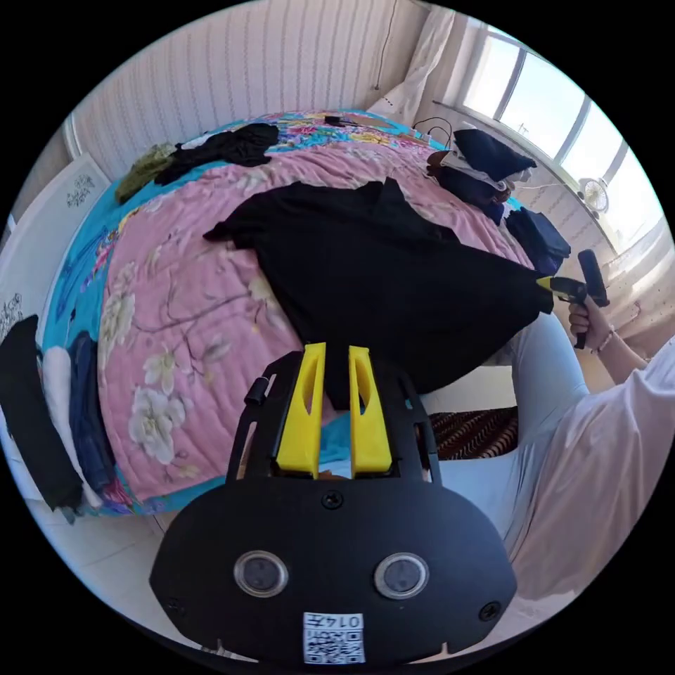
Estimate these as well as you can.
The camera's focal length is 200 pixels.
pixel of the black short-sleeve shirt = column 380, row 274
estimated 3D distance, point column 368, row 417 to point column 496, row 391 (cm) = 115.2
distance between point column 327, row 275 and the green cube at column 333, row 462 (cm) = Not found
point column 233, row 245 distance from viewpoint (cm) = 30.5
